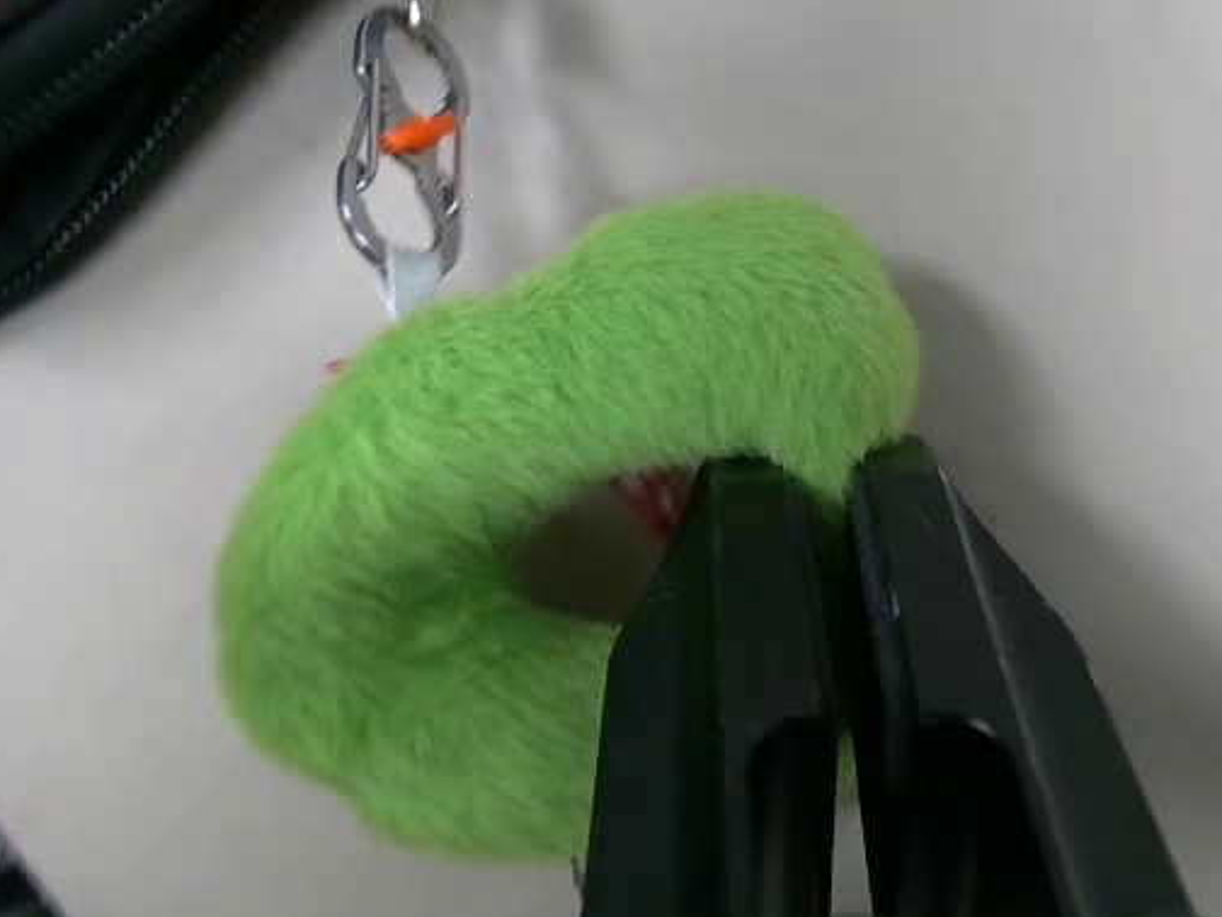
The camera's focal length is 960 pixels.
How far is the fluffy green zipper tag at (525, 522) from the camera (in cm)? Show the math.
True span ≈ 6.9 cm
Endpoints: (327, 784), (774, 195)
Span in the image = √((774 − 327)² + (784 − 195)²) = 739 px
Distance from the camera = focal length × true span ÷ span in the image = 960 × 6.9 ÷ 739 = 9.0 cm
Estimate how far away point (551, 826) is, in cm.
8.6
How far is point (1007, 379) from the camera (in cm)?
10.7
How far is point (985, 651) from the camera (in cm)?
6.5
